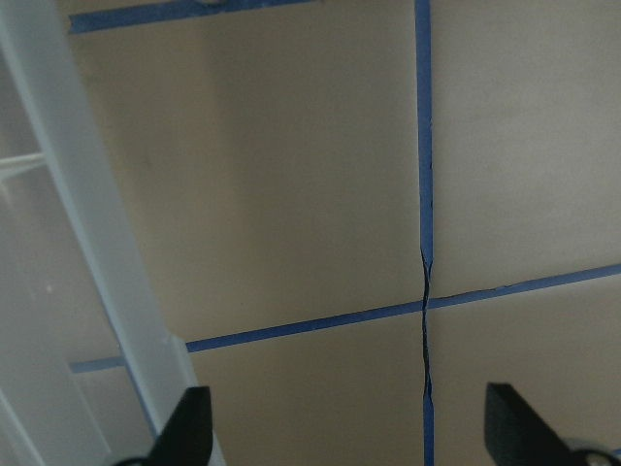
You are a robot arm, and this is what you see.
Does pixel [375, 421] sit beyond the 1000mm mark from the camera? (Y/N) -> N.
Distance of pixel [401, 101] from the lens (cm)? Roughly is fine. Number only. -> 30
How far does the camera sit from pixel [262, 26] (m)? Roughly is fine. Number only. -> 0.27
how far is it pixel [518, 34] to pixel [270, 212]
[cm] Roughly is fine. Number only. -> 20
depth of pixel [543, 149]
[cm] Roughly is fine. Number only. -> 33
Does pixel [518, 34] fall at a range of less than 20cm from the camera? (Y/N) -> N.
